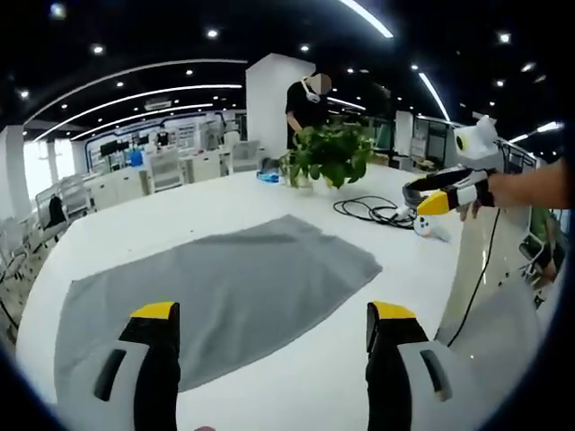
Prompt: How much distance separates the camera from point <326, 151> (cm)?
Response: 64.2 cm

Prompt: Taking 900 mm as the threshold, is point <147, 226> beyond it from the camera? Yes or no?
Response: No

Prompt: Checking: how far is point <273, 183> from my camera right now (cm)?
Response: 94.0 cm

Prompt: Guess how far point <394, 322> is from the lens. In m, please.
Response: 0.076 m

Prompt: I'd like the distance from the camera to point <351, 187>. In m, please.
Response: 0.895 m

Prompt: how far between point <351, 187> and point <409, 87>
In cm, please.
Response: 480.4 cm

